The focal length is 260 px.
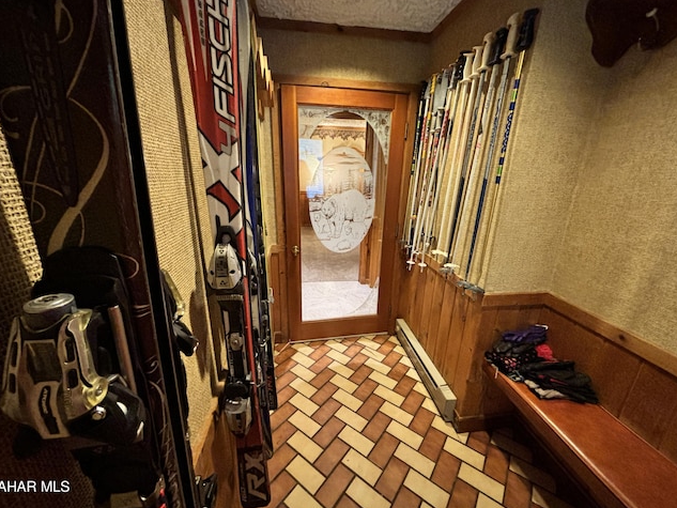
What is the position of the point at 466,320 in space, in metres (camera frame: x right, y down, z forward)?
(0.74, 0.38, 1.49)

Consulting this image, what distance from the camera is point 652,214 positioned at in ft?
3.19

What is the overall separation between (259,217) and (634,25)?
1671 mm

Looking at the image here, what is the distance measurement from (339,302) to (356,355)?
568 millimetres

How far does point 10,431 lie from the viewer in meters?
0.26

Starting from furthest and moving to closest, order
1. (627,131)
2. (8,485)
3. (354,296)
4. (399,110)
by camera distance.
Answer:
1. (354,296)
2. (399,110)
3. (627,131)
4. (8,485)

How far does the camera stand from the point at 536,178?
123cm

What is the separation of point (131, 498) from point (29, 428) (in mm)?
162

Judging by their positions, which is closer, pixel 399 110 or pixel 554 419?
pixel 554 419

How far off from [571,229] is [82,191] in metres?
1.76

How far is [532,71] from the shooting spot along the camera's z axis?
3.61 feet

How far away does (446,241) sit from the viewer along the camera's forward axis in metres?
1.63

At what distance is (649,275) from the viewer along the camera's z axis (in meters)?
0.98

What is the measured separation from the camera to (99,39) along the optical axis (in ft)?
0.84

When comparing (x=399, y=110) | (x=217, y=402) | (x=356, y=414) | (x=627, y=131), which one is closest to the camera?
(x=217, y=402)

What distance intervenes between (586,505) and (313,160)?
2.41 m

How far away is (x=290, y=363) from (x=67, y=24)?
2131mm

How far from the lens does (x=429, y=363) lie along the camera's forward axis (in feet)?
6.16

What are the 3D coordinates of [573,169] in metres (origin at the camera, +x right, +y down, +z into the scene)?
(1.13, -0.41, 1.24)

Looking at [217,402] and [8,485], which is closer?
[8,485]

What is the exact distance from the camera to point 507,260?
1313 millimetres

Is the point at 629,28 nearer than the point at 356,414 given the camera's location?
Yes

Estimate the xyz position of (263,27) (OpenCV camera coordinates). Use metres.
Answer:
(-0.50, -1.50, 1.71)
